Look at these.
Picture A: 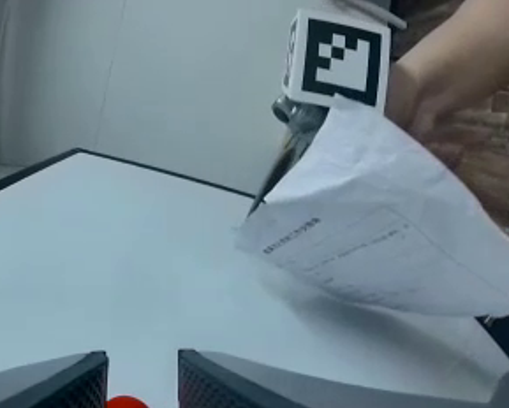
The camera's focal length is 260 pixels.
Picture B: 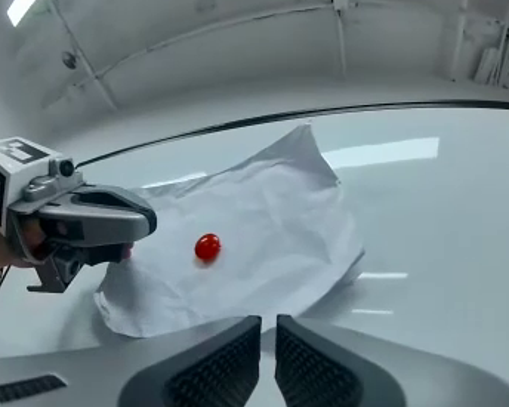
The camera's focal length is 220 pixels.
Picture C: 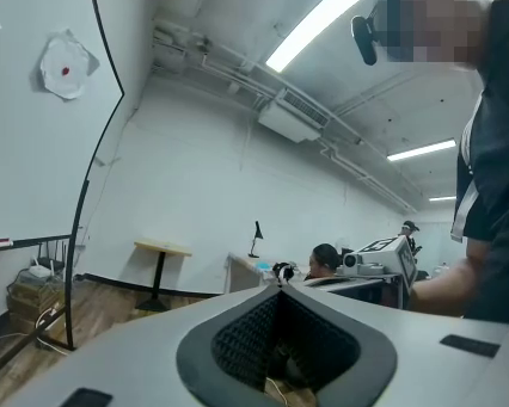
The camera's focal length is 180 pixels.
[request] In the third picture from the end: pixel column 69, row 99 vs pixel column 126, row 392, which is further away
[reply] In terms of distance to the camera, between pixel column 69, row 99 and pixel column 126, row 392 the larger belongs to pixel column 69, row 99.
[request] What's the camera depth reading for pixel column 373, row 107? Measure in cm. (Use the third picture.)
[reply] The depth of pixel column 373, row 107 is 249.0 cm.
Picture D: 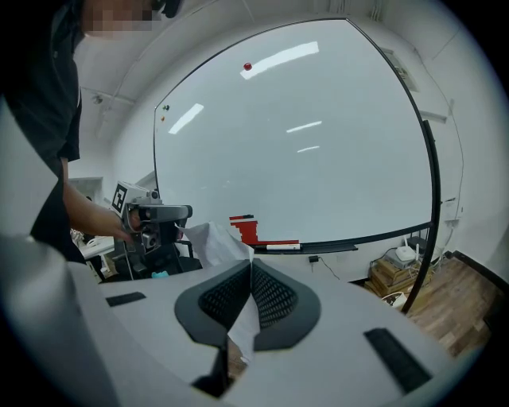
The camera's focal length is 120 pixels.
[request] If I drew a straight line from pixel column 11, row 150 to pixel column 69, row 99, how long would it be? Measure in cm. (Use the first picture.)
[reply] distance from pixel column 11, row 150 to pixel column 69, row 99 is roughly 69.5 cm
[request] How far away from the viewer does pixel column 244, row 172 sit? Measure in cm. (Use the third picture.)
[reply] Judging by eye, pixel column 244, row 172 is 292.2 cm from the camera.
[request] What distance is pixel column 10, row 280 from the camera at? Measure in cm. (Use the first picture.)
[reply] The scene depth at pixel column 10, row 280 is 12.6 cm.
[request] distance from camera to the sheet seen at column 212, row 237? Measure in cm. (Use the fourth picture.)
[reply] Judging by eye, the sheet seen at column 212, row 237 is 14.6 cm from the camera.
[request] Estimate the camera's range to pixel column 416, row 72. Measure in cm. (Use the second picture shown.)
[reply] From where the picture was taken, pixel column 416, row 72 is about 124.0 cm away.
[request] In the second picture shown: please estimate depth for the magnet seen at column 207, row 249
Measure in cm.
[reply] The camera sees the magnet seen at column 207, row 249 at a depth of 22.7 cm.
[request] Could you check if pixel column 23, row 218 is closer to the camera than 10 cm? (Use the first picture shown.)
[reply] no
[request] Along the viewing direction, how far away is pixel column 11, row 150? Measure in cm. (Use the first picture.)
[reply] From the lens, pixel column 11, row 150 is about 155.7 cm away.
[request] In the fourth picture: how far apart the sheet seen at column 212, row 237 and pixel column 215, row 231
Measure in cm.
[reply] Taking depth into account, the sheet seen at column 212, row 237 and pixel column 215, row 231 are 0.9 cm apart.
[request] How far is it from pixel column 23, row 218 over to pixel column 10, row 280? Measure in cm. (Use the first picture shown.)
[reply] A straight line from pixel column 23, row 218 to pixel column 10, row 280 would be 10.2 cm long.
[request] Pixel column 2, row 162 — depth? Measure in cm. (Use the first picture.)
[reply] The depth of pixel column 2, row 162 is 154.2 cm.
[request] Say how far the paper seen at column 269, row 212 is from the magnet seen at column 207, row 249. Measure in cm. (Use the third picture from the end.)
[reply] Straight-line distance, the paper seen at column 269, row 212 to the magnet seen at column 207, row 249: 7.6 cm.
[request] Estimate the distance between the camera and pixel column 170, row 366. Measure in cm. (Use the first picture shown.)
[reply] Pixel column 170, row 366 is at a depth of 14.2 cm.
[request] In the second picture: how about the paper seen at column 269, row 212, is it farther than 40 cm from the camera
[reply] no
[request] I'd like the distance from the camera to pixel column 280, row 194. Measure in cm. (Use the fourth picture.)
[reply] The distance between the lens and pixel column 280, row 194 is 34.7 cm.
